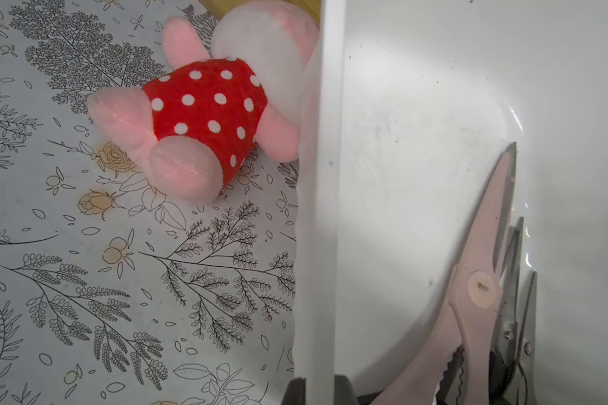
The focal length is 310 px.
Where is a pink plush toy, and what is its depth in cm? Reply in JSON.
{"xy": [186, 124], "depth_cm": 18.9}
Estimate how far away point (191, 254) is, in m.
0.217
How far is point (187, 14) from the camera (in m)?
0.310
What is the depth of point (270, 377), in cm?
20.3
